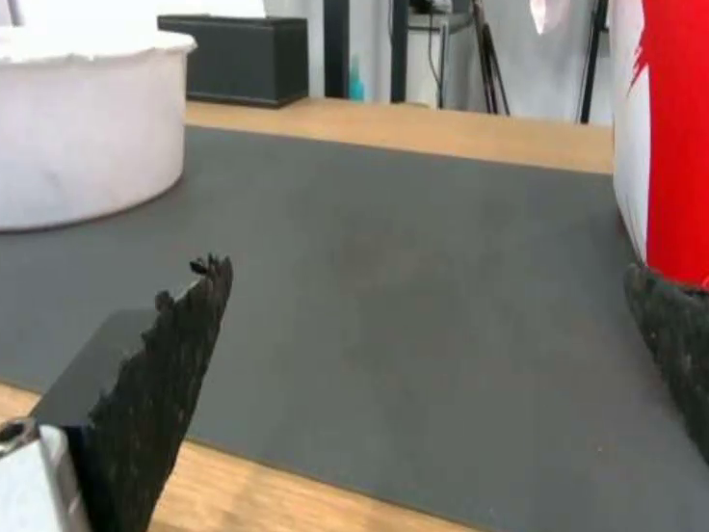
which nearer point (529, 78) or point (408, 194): point (408, 194)
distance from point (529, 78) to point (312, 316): 114.7 inches
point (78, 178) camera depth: 14.8 inches
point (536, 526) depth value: 7.2 inches
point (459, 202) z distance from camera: 17.9 inches
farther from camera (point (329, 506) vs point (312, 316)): point (312, 316)
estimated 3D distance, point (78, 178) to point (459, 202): 12.8 inches
